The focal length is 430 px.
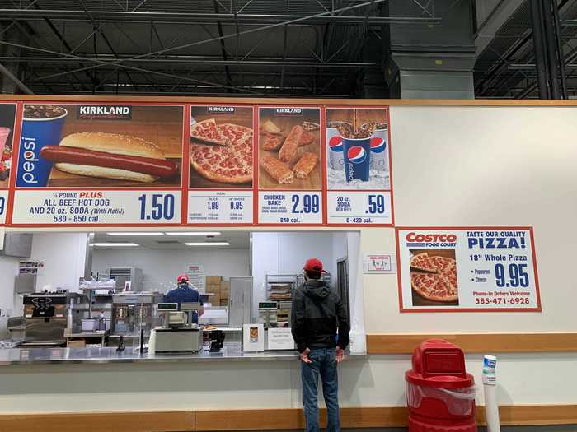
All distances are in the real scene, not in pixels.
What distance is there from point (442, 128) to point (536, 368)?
8.76 ft

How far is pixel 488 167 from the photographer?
4680 millimetres

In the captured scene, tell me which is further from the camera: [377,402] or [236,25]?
[236,25]

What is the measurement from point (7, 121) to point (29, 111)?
0.81ft

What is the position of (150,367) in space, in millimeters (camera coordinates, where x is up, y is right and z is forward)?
(-1483, -1350, 4195)

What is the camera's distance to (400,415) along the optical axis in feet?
13.9

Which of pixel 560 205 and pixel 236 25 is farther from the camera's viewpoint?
pixel 236 25

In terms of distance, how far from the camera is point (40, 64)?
963 cm

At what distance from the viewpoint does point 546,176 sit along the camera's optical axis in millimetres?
4699

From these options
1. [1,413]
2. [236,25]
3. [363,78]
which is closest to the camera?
[1,413]

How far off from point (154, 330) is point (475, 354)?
3.28m

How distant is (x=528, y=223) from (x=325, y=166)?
2270 mm

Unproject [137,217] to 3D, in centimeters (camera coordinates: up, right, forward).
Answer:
(-2, -155, 439)

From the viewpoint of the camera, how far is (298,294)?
4.04 metres

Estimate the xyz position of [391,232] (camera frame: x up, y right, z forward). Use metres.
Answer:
(-0.17, 1.09, 4.52)

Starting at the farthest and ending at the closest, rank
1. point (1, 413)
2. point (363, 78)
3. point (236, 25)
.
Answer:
1. point (363, 78)
2. point (236, 25)
3. point (1, 413)

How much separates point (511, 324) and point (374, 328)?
1.41 meters

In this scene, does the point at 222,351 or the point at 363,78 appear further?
the point at 363,78

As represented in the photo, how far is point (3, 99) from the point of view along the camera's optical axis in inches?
178

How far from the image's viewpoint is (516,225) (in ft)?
15.1

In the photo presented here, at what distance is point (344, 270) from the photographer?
7184 mm

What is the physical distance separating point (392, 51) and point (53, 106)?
16.3 ft

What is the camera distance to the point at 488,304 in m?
4.43
